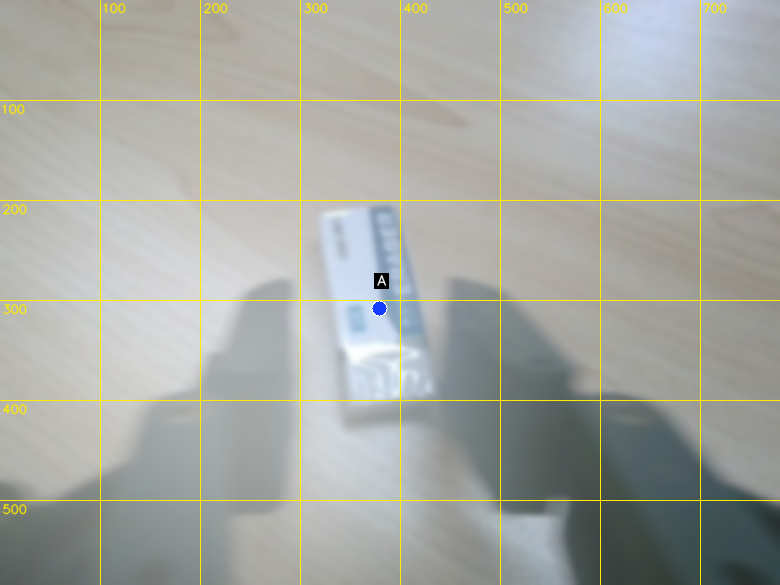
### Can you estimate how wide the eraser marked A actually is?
about 1.7 cm

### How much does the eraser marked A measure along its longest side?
about 4.3 cm

